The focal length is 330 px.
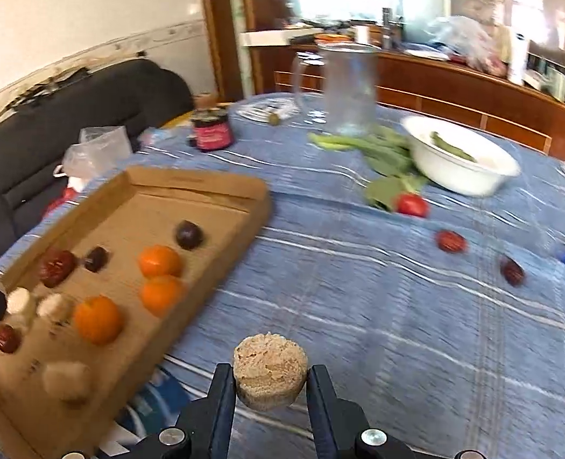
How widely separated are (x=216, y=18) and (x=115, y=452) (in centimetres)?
158.7

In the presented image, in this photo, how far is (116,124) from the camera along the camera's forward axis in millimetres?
1096

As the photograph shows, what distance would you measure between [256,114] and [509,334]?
1.721 ft

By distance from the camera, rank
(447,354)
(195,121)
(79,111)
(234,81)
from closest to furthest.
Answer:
(447,354) → (195,121) → (79,111) → (234,81)

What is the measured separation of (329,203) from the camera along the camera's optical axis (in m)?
0.326

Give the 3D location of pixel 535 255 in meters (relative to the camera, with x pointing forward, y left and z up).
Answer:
(0.247, -0.241, -0.013)

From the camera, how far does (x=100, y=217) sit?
354 mm

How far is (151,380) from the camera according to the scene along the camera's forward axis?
7.59 inches

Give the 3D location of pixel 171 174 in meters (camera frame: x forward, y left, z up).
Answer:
(0.356, 0.123, 0.066)

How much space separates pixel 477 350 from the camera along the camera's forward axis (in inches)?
7.66

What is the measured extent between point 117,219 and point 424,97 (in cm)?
86.6

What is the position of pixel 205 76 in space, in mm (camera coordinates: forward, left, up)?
(1553, 381, 809)

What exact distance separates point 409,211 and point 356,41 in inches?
34.84

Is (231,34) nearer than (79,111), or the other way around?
(79,111)

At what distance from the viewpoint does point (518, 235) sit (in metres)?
0.291

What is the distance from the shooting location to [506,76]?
0.689m

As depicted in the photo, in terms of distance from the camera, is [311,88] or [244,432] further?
[311,88]

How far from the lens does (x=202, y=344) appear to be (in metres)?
0.215

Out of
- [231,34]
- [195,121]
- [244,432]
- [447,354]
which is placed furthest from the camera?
[231,34]

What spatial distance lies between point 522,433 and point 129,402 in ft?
0.860

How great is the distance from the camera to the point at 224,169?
1.401 ft

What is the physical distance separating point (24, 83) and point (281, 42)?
39.60 inches

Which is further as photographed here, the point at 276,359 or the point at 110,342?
the point at 110,342
